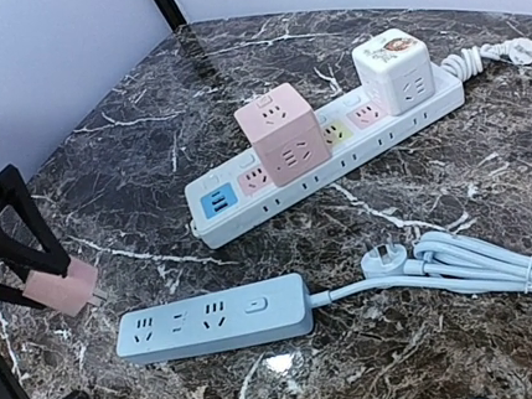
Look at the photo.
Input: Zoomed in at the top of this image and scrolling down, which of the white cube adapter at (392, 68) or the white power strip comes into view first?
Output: the white cube adapter
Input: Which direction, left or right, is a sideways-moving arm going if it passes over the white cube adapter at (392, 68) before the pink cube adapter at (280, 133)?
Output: left
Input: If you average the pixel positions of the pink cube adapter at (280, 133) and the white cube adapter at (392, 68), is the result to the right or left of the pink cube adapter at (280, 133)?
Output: right
